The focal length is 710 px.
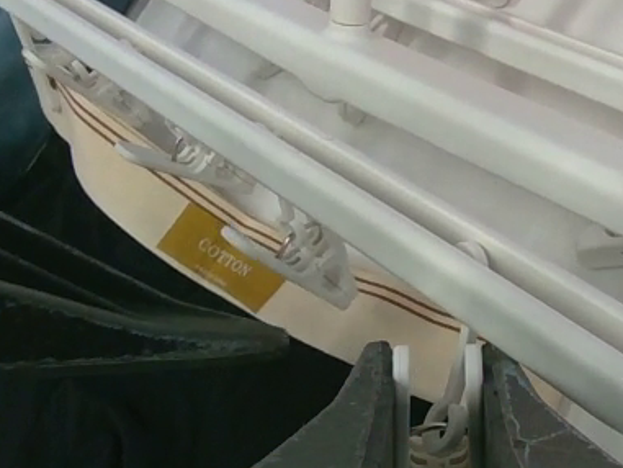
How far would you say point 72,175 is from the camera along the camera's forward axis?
370mm

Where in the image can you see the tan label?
[221,257]

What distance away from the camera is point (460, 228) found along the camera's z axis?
0.145 metres

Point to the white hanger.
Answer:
(496, 128)

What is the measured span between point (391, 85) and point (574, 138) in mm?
54

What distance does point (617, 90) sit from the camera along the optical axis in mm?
218

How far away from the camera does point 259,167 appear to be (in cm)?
17.3

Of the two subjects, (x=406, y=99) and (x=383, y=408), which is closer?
(x=383, y=408)

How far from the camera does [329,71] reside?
211mm

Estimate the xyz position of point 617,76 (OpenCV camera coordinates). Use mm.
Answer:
(99, -51, 217)

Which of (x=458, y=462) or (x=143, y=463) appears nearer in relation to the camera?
(x=458, y=462)

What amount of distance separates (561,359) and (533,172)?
0.210 ft

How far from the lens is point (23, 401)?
327mm

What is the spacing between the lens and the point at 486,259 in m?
0.138

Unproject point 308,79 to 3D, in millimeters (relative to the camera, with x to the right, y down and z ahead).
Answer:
(0, -46, 219)

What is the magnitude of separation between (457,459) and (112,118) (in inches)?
6.17

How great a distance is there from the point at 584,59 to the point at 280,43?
0.099 meters

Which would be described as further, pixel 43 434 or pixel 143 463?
pixel 43 434

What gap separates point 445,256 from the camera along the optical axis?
135mm
